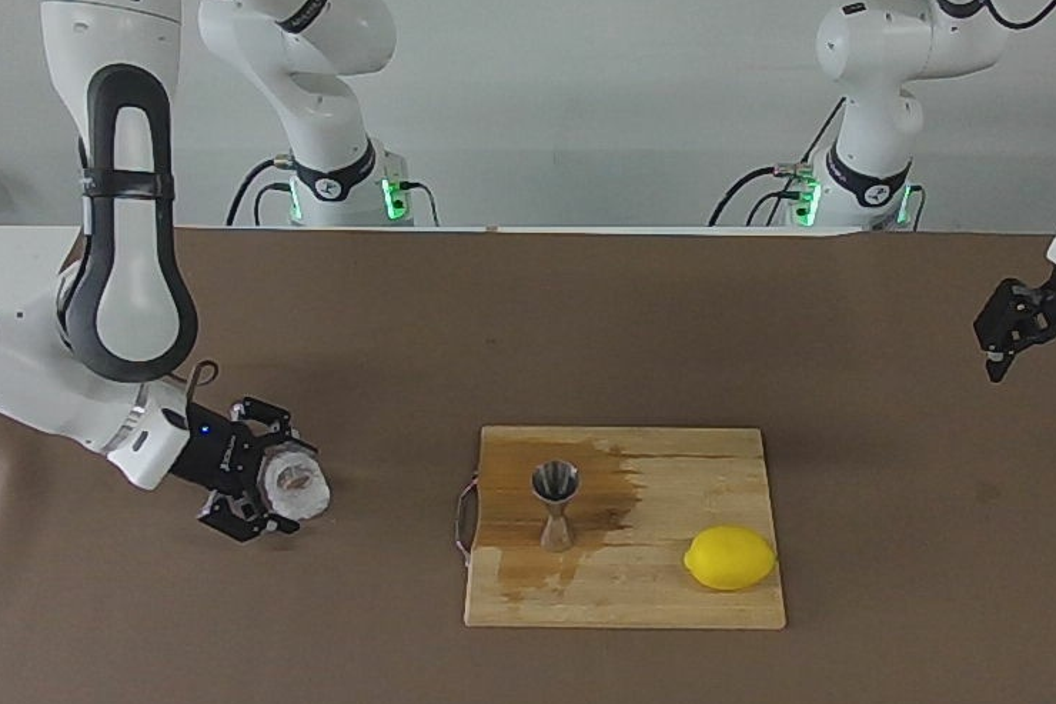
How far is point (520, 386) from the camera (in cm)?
108.7
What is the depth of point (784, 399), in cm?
108.0
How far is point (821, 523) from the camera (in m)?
0.979
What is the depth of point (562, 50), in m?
1.720
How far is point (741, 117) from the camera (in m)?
1.851
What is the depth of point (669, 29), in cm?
168.7
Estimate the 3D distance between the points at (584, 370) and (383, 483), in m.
0.284
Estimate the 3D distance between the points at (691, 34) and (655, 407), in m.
0.951
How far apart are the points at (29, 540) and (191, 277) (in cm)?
40.0
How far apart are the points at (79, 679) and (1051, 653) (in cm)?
97.5
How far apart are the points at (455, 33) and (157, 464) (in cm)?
117.5
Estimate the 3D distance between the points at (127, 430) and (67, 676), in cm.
26.4
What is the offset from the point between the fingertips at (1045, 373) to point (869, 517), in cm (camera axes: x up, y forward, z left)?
-15.7, 22.6, 7.9
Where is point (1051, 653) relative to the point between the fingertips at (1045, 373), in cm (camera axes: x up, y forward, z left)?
-28.2, 13.3, -7.6
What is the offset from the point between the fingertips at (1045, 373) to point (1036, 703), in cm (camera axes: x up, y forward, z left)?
-32.2, 10.3, -4.6
